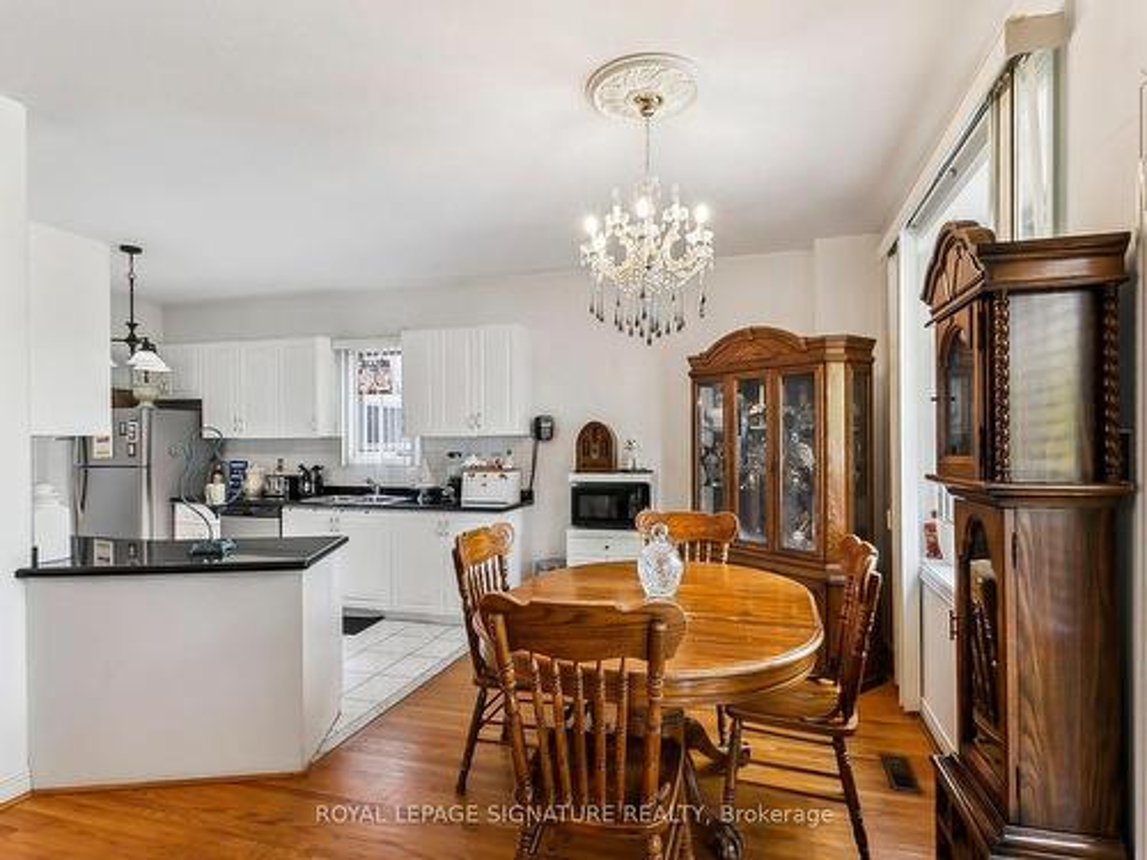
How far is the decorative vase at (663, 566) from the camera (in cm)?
231.2
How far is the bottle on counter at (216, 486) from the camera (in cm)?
533.2
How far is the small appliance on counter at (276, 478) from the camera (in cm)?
564.5
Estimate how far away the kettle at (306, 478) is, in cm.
557.0
